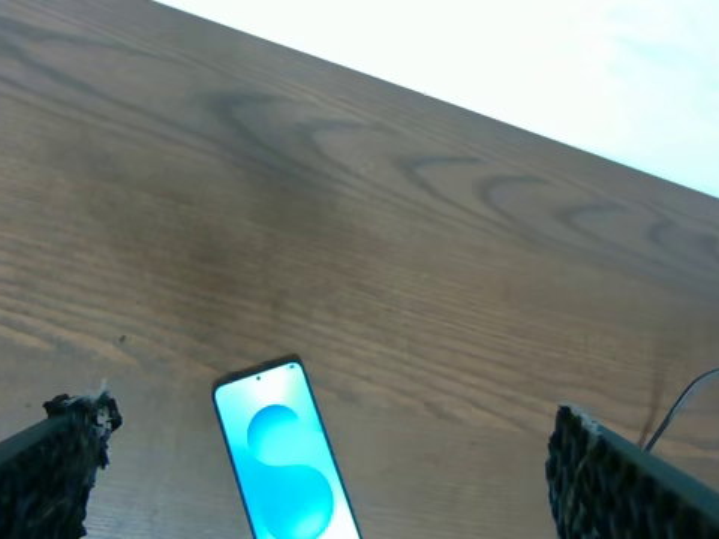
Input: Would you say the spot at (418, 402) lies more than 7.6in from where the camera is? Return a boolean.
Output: true
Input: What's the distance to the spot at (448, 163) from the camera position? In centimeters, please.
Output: It's about 54.1cm away.
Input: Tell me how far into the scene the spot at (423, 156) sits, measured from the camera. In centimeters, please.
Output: About 53.1cm from the camera.
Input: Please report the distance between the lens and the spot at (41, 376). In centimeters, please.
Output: 33.6cm from the camera.
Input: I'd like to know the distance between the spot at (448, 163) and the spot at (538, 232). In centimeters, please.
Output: Best guess: 12.7cm.
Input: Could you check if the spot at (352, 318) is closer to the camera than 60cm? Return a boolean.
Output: true
